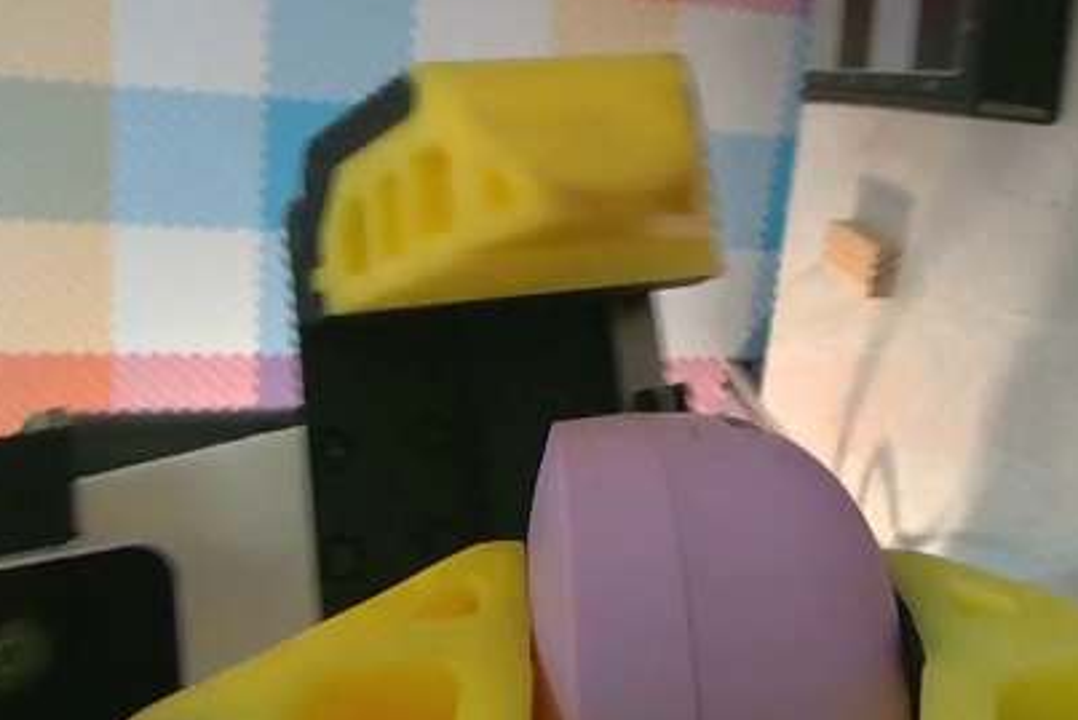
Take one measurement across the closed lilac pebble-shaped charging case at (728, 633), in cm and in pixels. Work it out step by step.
True size ≈ 2.6 cm
Endpoints: (533, 633), (902, 633)
Apparent size = 902 - 533 = 369 px
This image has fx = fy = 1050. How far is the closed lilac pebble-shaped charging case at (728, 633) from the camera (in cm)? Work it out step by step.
Depth = focal length × true size / apparent size = 1050 × 2.6 / 369 = 7.4 cm
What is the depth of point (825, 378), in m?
0.64
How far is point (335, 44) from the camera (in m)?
0.66
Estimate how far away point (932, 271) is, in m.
0.54
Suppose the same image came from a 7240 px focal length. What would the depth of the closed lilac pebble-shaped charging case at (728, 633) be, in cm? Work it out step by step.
Depth = focal length × true size / apparent size = 7240 × 2.6 / 369 = 51.0 cm
